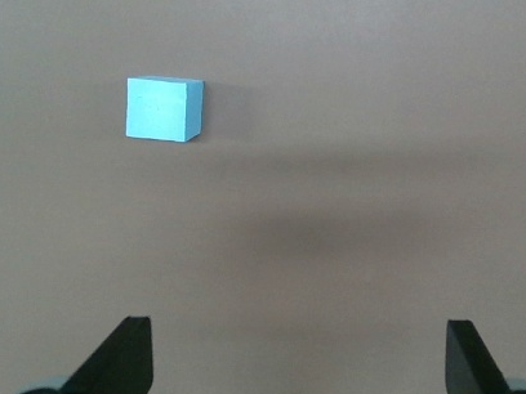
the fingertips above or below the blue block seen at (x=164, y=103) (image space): below
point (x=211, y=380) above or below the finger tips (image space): below
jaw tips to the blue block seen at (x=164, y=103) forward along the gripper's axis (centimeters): 34.3
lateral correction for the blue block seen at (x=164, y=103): left
